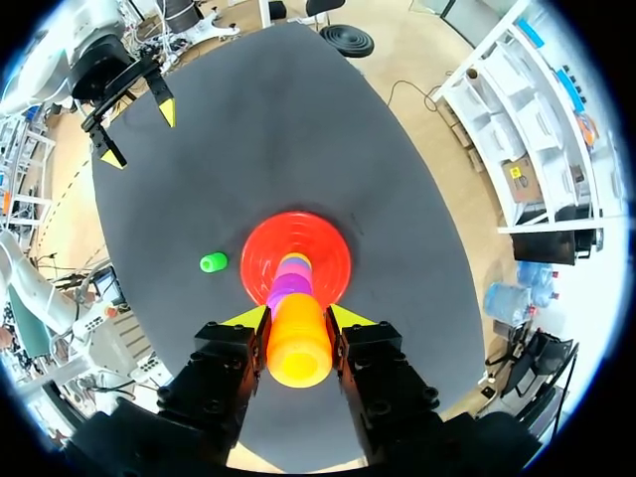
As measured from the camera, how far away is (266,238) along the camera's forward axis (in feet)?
1.006

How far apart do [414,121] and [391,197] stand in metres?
1.151

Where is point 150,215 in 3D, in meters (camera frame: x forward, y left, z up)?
(0.325, 0.301, 0.033)

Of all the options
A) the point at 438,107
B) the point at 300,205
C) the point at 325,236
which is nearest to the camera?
the point at 325,236

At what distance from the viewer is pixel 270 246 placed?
30.5 centimetres

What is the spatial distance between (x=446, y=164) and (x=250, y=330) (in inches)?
57.40

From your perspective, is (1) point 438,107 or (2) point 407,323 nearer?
(2) point 407,323

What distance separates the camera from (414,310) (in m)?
0.326

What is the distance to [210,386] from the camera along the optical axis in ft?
0.168

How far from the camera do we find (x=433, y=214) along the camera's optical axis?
33.3 cm

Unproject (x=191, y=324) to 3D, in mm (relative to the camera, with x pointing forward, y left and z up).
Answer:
(320, 212, -171)

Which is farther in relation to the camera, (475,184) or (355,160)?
(475,184)

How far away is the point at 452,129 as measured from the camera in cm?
108.6

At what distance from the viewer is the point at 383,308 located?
12.86 inches

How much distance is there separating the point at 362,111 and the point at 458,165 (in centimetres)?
121.1

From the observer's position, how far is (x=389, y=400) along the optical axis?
0.046 meters

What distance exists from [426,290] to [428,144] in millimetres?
1160

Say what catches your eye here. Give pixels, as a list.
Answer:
- orange cylinder (299, 343)
